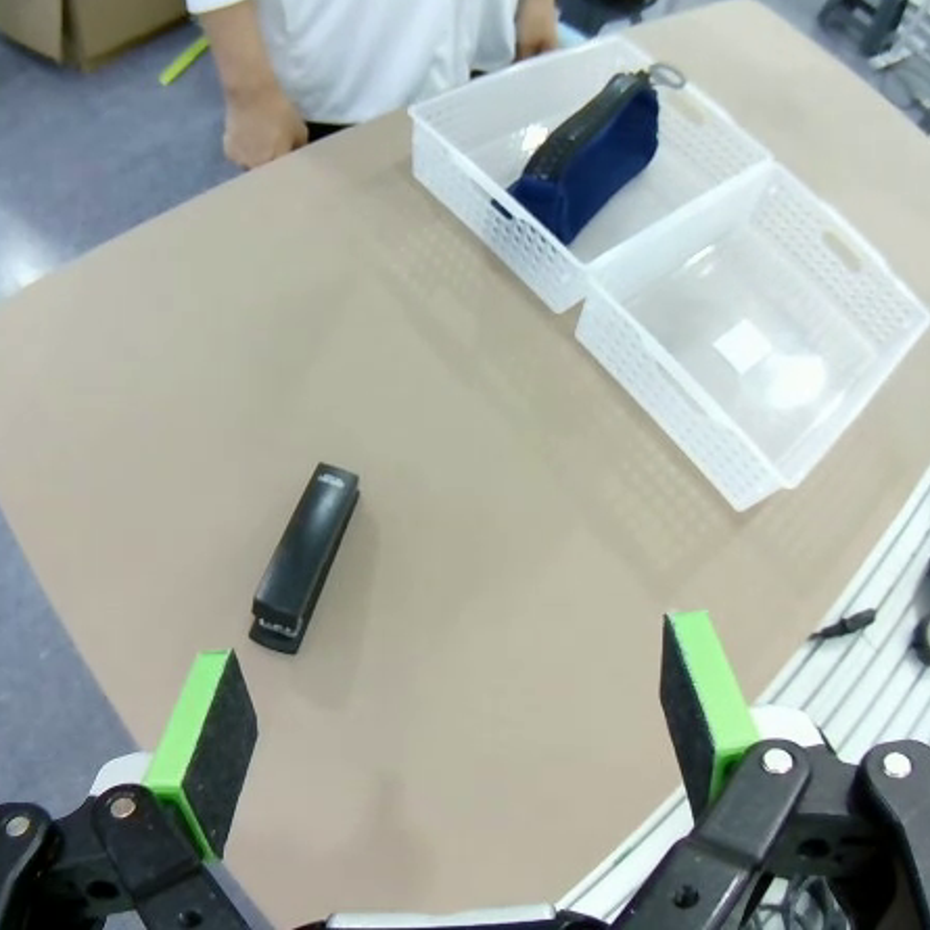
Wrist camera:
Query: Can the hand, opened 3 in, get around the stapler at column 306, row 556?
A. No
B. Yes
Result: B
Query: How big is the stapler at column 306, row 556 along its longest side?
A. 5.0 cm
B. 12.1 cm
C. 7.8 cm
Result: B
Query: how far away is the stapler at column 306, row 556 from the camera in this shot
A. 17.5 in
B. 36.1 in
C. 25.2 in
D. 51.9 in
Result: A
